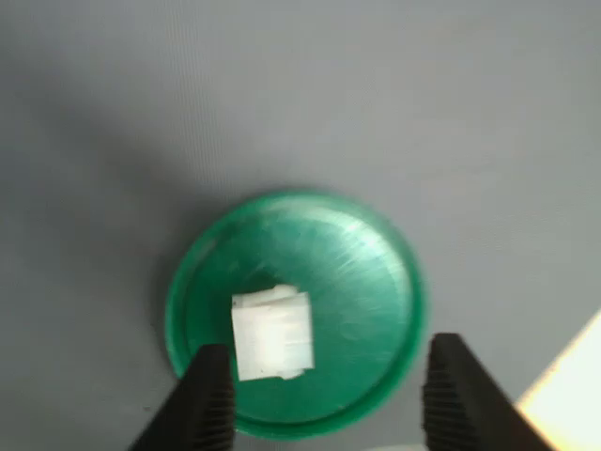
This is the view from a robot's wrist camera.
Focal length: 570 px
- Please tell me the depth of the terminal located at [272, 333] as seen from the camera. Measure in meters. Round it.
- roughly 0.18 meters
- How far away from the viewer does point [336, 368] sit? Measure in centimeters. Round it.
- roughly 20 centimeters
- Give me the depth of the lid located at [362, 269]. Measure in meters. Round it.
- roughly 0.19 meters
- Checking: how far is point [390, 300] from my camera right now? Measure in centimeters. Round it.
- roughly 20 centimeters
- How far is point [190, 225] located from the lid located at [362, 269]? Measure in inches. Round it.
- roughly 2 inches
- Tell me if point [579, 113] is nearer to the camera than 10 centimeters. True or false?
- false
